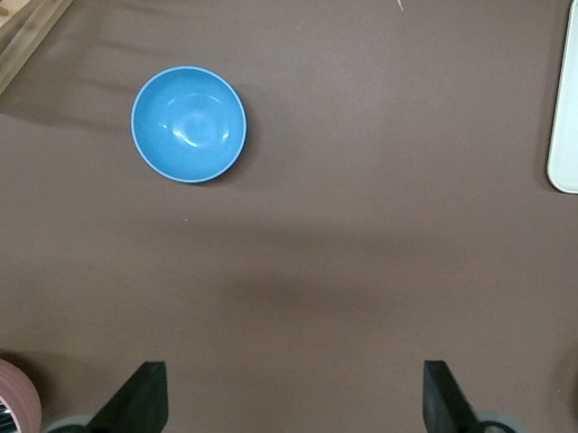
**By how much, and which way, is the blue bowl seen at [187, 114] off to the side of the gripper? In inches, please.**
6.3 inches left

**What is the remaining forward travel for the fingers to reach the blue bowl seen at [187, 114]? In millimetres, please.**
391 millimetres

